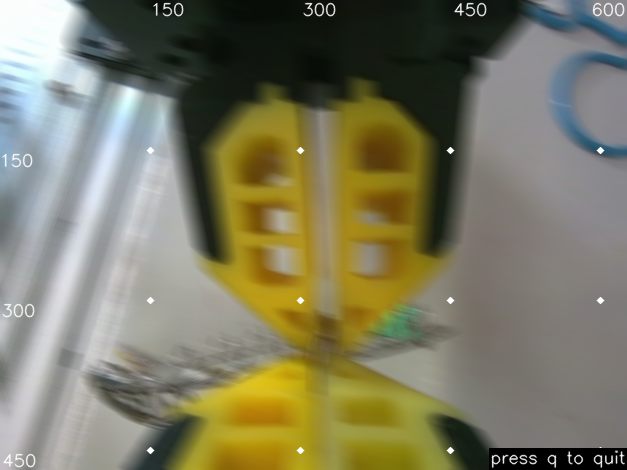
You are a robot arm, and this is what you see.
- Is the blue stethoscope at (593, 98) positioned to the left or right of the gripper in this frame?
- Right
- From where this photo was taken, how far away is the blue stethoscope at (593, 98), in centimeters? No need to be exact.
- About 38 cm
